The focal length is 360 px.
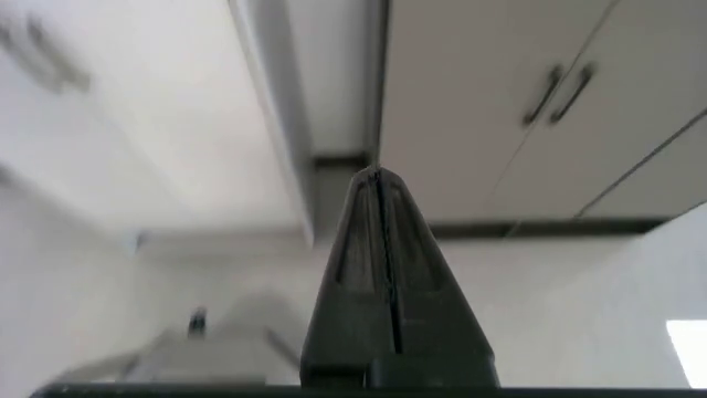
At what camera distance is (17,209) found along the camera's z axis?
947mm

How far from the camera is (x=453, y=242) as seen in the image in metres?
0.979

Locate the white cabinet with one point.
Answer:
(132,100)
